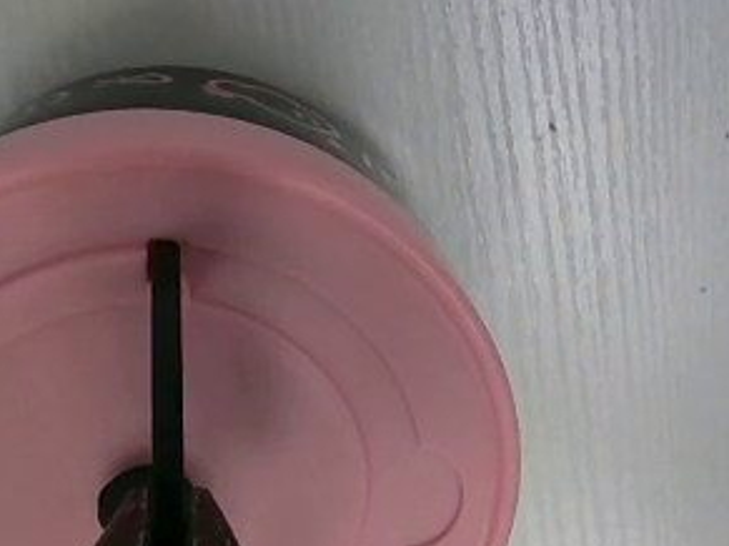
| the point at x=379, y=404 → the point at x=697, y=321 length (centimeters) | 10.9 |
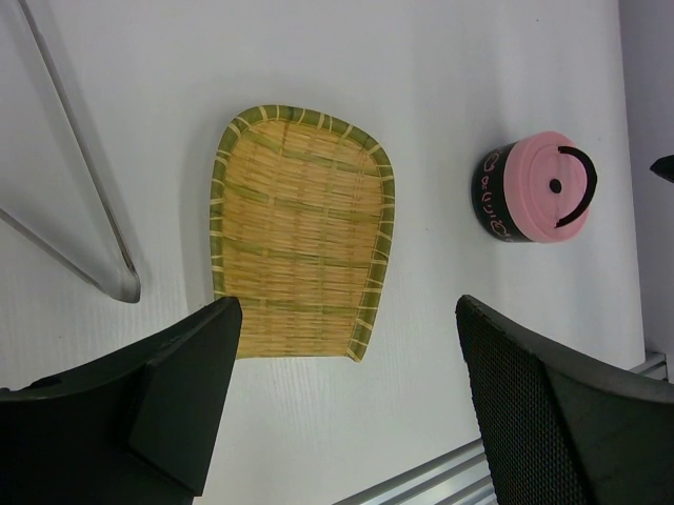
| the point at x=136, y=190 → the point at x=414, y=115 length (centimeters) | 29.0 |
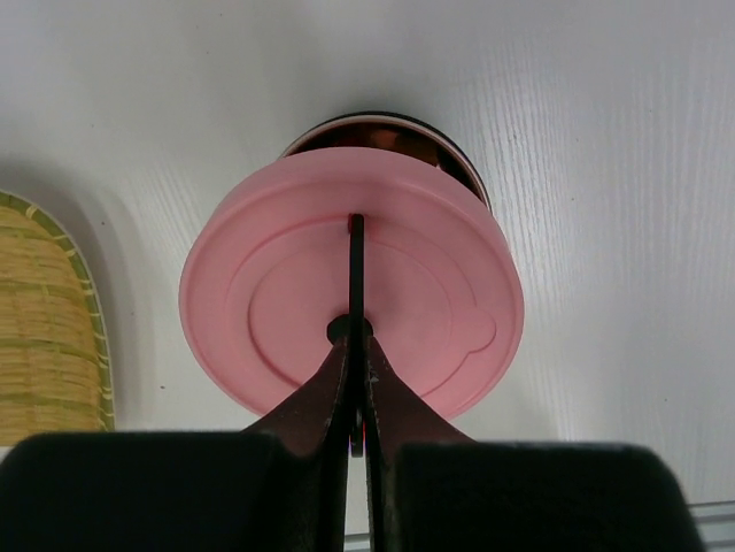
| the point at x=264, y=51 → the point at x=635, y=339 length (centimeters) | 29.9 |
